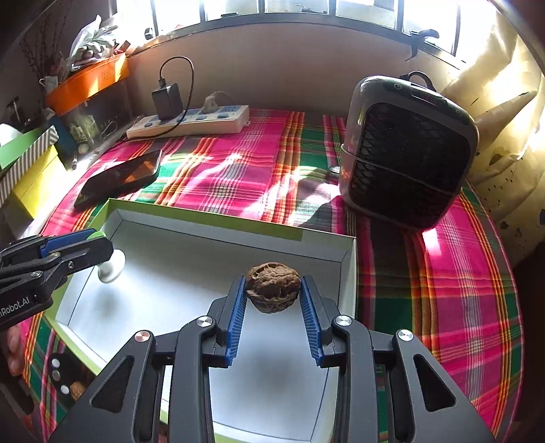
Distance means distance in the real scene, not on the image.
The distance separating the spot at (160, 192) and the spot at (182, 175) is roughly 3.6 cm.
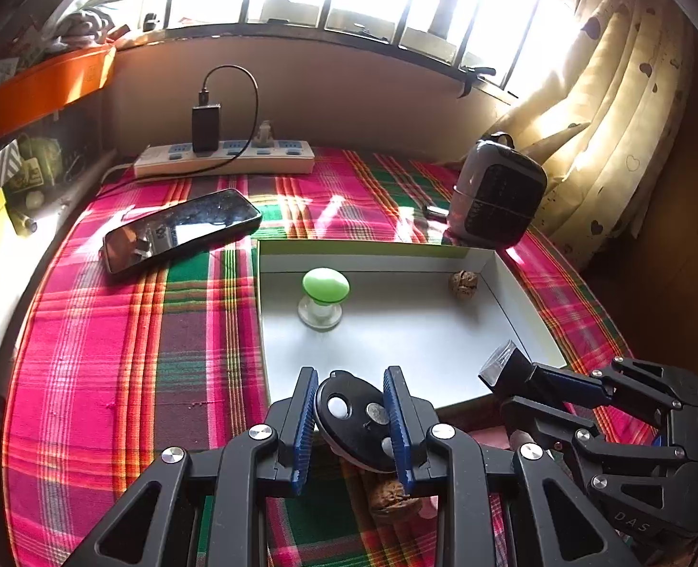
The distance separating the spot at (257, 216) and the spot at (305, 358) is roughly 15.7 cm.
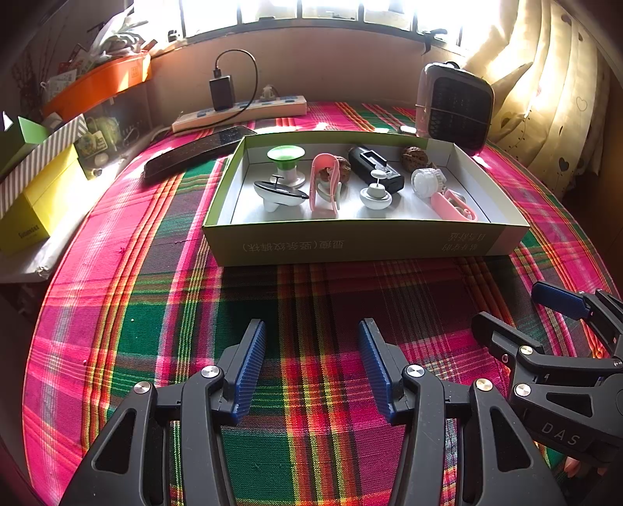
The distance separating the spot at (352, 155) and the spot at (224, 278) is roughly 16.5 cm.
